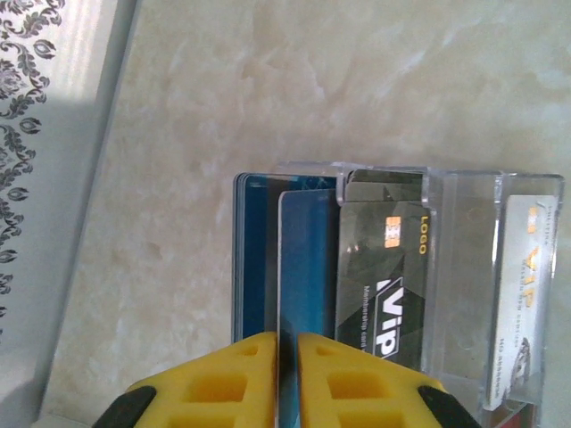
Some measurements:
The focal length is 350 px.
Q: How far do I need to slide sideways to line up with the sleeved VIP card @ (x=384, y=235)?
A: right by 34mm
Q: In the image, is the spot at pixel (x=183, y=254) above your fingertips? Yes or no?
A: yes
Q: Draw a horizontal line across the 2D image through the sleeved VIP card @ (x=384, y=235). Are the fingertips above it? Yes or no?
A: no
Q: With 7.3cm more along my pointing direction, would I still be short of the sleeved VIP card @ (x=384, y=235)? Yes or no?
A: no
